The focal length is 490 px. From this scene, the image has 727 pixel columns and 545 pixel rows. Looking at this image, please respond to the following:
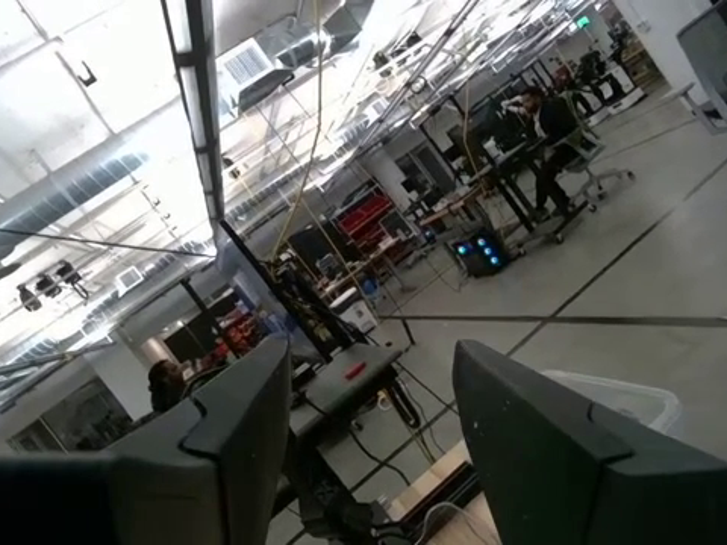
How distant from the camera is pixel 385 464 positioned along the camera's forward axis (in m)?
3.059

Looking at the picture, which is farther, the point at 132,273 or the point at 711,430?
the point at 132,273

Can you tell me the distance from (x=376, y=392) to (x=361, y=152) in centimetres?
413.7

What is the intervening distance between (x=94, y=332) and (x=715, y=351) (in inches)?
191.46

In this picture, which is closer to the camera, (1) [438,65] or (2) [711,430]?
(2) [711,430]

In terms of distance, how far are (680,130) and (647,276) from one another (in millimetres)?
3131

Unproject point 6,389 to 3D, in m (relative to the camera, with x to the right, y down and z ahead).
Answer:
(-3.424, 1.127, 4.451)

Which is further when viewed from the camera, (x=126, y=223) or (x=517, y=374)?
(x=126, y=223)

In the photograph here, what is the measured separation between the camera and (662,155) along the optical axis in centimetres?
509.0

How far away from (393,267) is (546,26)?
2995 mm

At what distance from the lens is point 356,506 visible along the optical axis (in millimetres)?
818

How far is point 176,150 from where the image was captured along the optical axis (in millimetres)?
3628

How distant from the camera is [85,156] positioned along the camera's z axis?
11.117 ft

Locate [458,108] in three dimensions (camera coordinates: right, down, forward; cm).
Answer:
(97.9, -172.1, 523.9)

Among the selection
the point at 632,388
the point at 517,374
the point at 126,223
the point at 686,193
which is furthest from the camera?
the point at 126,223

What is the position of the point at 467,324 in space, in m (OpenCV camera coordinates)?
(0.886, 0.453, 4.332)

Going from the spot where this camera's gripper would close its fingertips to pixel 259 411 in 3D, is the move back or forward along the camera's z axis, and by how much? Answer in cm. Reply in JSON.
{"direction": "back", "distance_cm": 3.3}

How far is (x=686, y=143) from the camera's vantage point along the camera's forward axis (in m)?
4.999

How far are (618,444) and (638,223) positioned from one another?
4464mm

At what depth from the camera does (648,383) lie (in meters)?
2.330

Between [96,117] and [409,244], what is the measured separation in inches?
124.53

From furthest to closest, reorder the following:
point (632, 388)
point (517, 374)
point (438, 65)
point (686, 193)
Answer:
1. point (438, 65)
2. point (686, 193)
3. point (632, 388)
4. point (517, 374)

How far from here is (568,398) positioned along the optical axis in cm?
7.8

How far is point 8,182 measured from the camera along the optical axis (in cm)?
338.6

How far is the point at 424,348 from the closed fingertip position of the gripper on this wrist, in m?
4.359

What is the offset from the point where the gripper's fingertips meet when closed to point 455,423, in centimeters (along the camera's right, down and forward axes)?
(54.2, 89.0, 289.4)

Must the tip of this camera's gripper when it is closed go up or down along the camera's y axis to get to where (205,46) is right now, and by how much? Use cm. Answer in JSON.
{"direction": "up", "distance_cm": 95.9}
